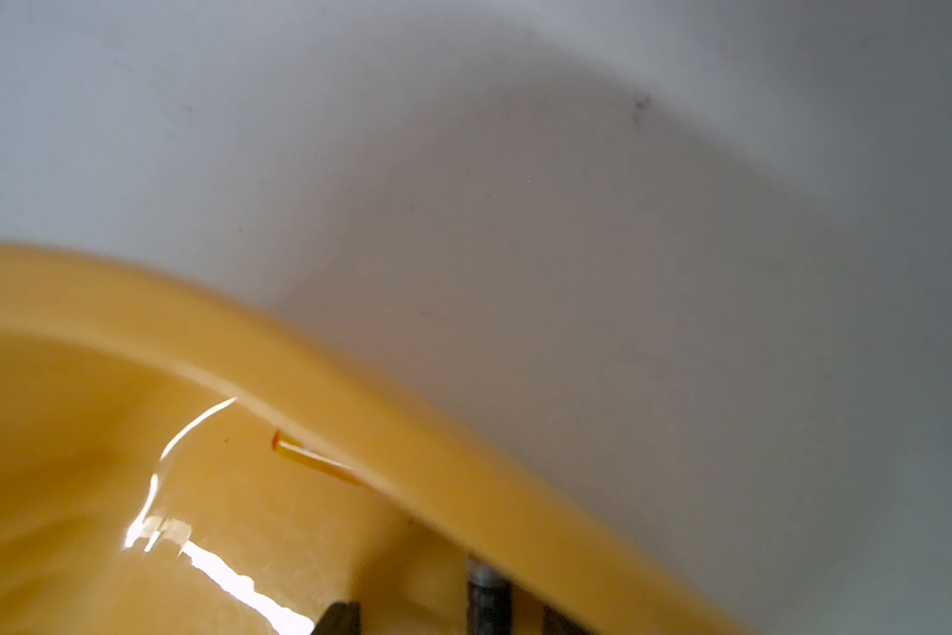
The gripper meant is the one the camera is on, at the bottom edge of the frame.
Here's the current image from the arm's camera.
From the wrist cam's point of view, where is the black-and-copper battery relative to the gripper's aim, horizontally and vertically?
right: 0.8 cm, then up: 1.3 cm
